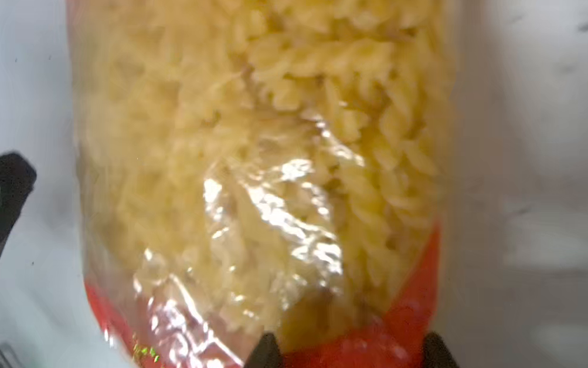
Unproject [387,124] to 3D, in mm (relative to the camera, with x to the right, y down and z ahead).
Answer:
(19, -12, 78)

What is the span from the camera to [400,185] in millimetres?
80

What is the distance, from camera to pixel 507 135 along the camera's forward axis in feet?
0.29

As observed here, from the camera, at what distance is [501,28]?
83 millimetres

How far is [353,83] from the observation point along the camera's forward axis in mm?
78

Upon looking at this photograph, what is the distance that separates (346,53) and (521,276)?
6.5 centimetres

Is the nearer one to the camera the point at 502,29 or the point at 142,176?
the point at 502,29

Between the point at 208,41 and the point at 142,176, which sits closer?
the point at 208,41

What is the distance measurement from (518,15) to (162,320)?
11.7 cm

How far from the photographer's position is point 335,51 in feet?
0.25

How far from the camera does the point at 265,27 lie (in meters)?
0.08

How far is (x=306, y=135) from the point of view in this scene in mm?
83

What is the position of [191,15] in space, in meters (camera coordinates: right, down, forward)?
(-0.024, -0.037, 0.093)

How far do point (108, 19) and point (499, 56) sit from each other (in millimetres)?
106

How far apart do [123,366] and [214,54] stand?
202 millimetres

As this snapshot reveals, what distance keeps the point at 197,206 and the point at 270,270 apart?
0.081 feet

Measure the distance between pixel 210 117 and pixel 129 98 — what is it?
0.103 ft

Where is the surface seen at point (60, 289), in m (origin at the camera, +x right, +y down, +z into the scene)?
(-0.148, 0.061, 0.293)

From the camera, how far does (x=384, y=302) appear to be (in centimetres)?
8.5

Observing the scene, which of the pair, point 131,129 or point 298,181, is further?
point 131,129

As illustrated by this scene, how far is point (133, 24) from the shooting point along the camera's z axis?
107mm
